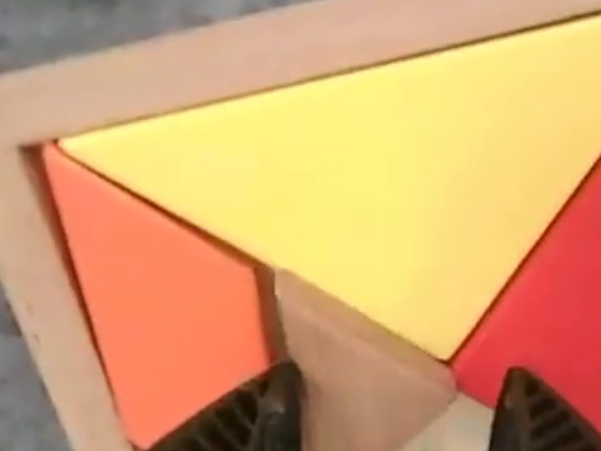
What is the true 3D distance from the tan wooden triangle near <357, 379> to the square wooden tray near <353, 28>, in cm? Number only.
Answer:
5.6
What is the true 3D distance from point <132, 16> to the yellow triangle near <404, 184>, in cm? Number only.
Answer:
4.8
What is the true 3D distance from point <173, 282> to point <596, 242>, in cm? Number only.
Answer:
7.0
